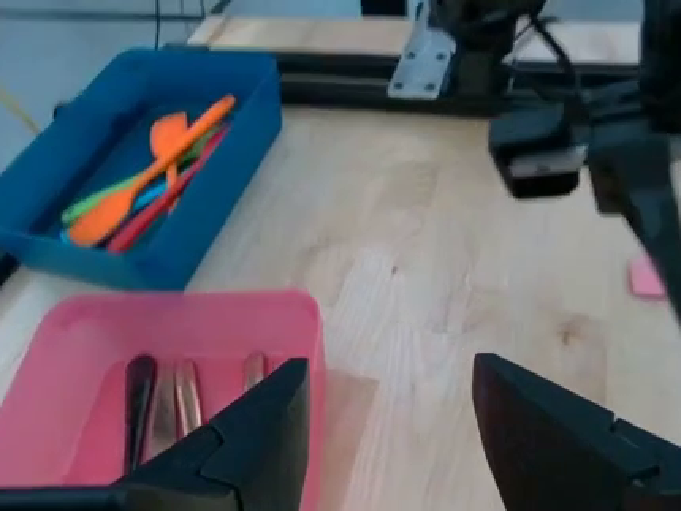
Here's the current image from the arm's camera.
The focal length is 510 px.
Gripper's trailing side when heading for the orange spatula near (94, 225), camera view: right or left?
Right
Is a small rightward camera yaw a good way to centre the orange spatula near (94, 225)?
No
